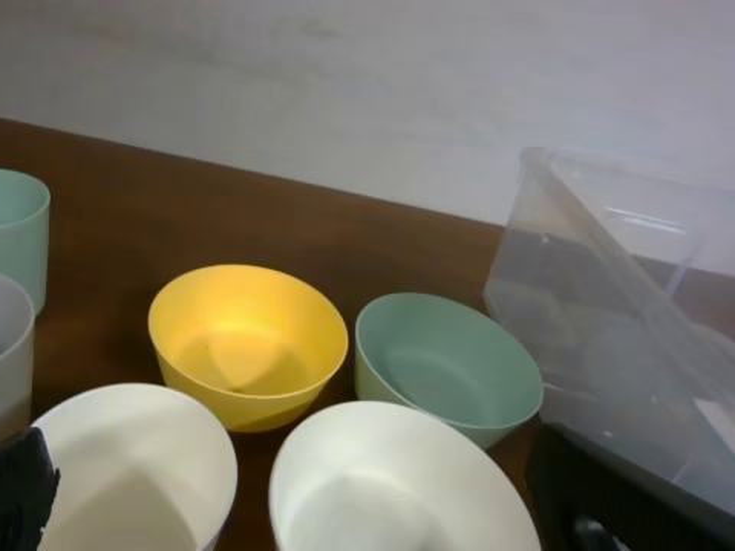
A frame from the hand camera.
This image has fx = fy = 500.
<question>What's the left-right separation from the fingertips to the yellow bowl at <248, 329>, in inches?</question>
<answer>1.3 to the left</answer>
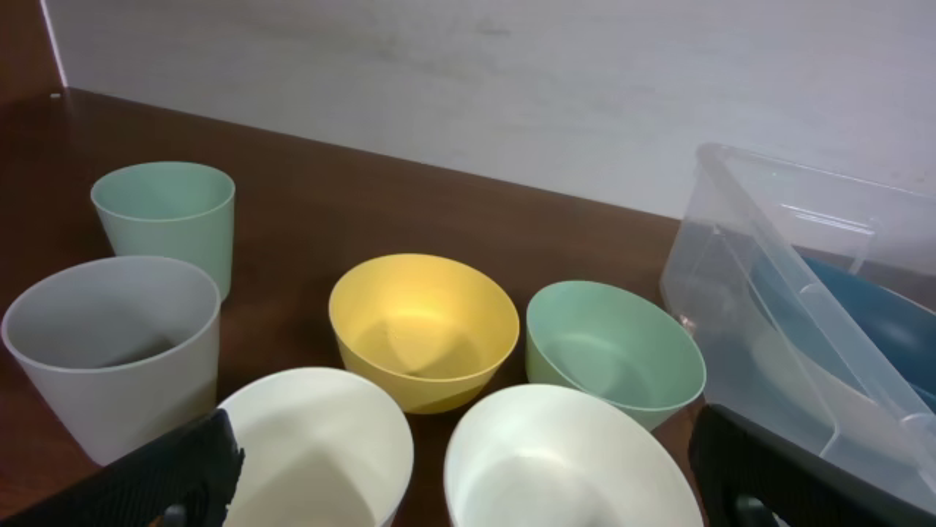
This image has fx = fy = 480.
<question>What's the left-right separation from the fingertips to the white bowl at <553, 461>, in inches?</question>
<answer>1.9 to the right</answer>
